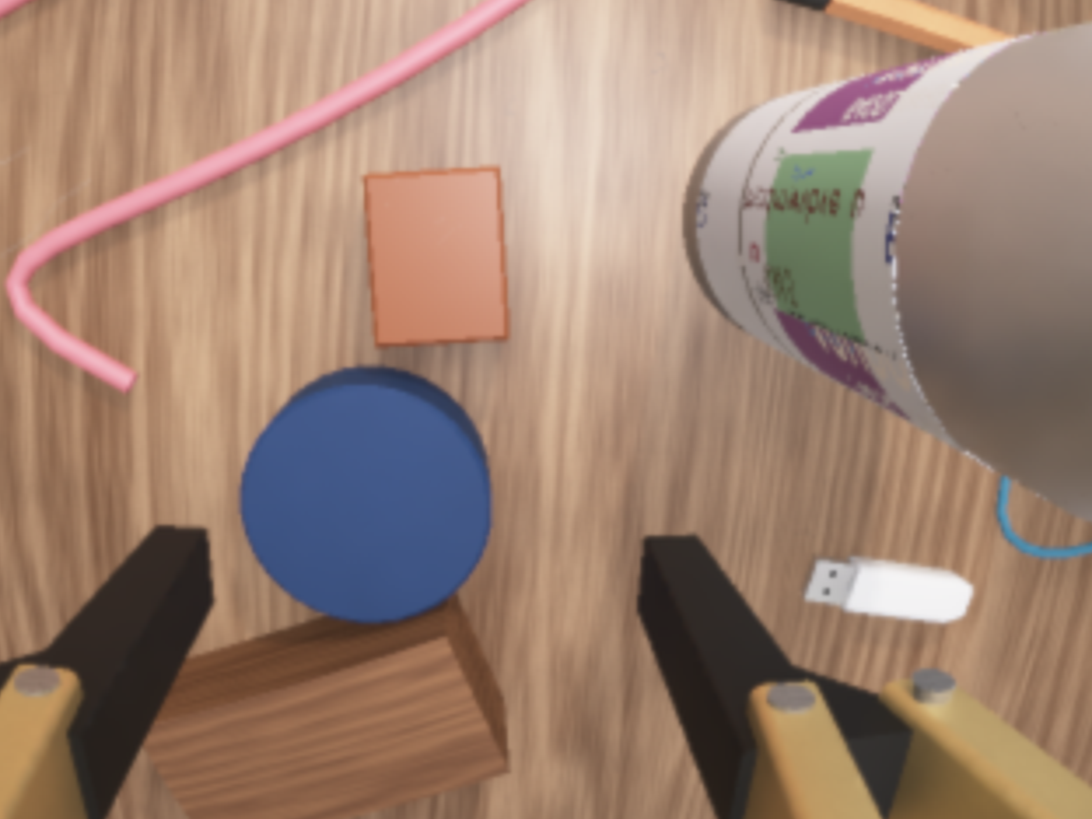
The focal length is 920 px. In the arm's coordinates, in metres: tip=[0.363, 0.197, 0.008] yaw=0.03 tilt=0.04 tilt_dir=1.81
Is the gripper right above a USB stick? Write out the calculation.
USB stick: pixel (887, 589)
Where the gripper would land: (440, 420)
Error right in the image ≈ 0.122 m
Error up in the image ≈ -0.052 m
Image right, in the arm's axes = (cos(yaw), sin(yaw)) = (cos(0.03), sin(0.03)) = (1.000, 0.030)
Image up, in the arm's axes = (-sin(yaw), cos(yaw)) = (-0.030, 1.000)
Move = error right × image right + error up × image up = 0.122 × (1.000, 0.030) + (-0.052) × (-0.030, 1.000) = (0.124, -0.048) m
New position = tip + move = (0.363, 0.197) + (0.124, -0.048) = (0.487, 0.149) m
Length of the move = √(0.124² + (-0.048)²) = 0.133 m
Lined up (within 0.02 m)? 0.133 ≥ 0.02, so no
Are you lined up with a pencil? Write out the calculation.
Pencil: pixel (876, 8)
Where the gripper would land: (440, 420)
Error right in the image ≈ 0.106 m
Error up in the image ≈ 0.101 m
Image right, in the arm's axes = (cos(yaw), sin(yaw)) = (cos(0.03), sin(0.03)) = (1.000, 0.030)
Image up, in the arm's axes = (-sin(yaw), cos(yaw)) = (-0.030, 1.000)
Move = error right × image right + error up × image up = 0.106 × (1.000, 0.030) + 0.101 × (-0.030, 1.000) = (0.103, 0.104) m
New position = tip + move = (0.363, 0.197) + (0.103, 0.104) = (0.466, 0.301) m
Length of the move = √(0.103² + 0.104²) = 0.146 m
Lined up (within 0.02 m)? 0.146 ≥ 0.02, so no
